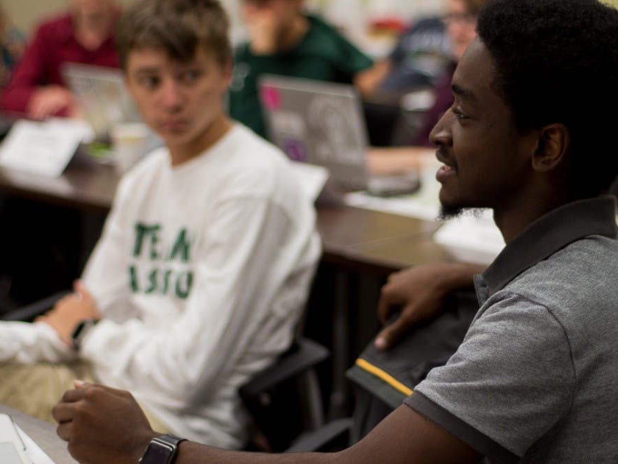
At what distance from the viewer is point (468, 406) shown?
2.89ft

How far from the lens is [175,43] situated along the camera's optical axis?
5.78ft

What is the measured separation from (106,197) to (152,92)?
77cm

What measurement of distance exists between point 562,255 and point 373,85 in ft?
13.2

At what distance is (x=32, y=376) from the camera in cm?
169

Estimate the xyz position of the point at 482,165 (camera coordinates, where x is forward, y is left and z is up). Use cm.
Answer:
(99, -19, 7)

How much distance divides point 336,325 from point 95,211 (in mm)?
739

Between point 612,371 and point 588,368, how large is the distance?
0.03 meters

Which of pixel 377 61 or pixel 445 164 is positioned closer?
pixel 445 164

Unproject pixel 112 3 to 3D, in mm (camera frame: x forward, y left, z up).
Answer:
(4100, 883, 1023)

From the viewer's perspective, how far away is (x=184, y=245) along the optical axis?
67.5 inches

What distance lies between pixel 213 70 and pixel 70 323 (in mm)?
573

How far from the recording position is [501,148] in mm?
973

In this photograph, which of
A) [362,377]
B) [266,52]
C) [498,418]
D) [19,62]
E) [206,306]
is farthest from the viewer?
[19,62]

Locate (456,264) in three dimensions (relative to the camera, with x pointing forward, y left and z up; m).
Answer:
(1.39, -0.22, -0.05)

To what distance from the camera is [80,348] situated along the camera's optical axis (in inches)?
66.8

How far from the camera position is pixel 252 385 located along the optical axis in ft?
5.24

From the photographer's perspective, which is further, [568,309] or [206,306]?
[206,306]

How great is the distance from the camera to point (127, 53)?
1.82 meters

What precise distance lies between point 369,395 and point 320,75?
222cm

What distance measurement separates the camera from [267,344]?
167cm

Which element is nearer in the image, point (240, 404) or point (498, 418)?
point (498, 418)

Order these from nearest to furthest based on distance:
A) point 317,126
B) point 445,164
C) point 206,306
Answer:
point 445,164 → point 206,306 → point 317,126
